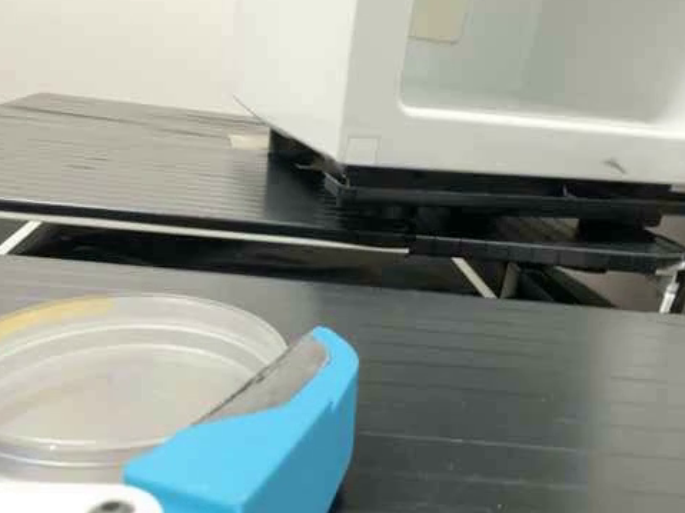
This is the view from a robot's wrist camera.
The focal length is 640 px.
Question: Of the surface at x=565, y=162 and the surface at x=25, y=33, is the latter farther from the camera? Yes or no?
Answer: Yes.

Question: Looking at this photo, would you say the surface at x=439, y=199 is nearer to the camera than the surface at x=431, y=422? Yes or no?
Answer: No.

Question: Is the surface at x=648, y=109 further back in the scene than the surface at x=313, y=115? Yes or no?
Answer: Yes.

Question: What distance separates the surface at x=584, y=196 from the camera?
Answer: 442 mm.

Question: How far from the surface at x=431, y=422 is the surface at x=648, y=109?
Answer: 421 mm.

